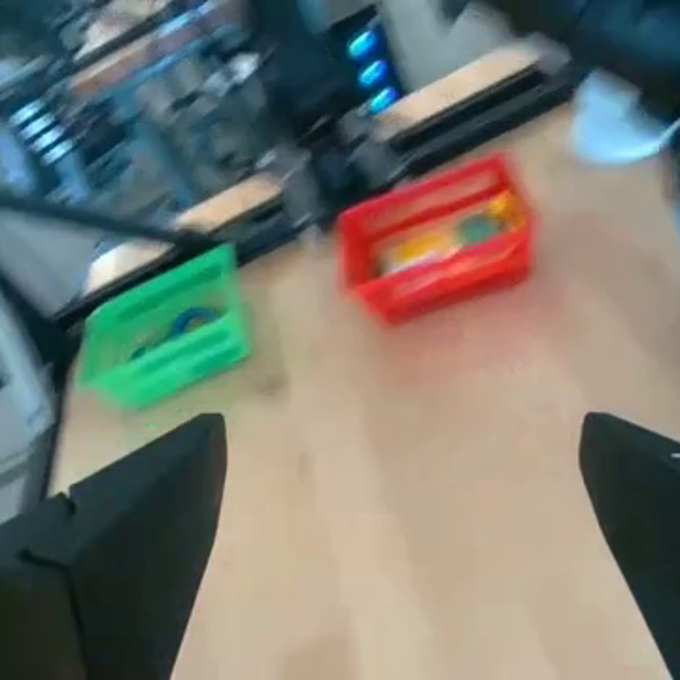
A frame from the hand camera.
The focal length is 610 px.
How far are the fingers' ends from the red tray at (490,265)? Answer: 37.2 centimeters
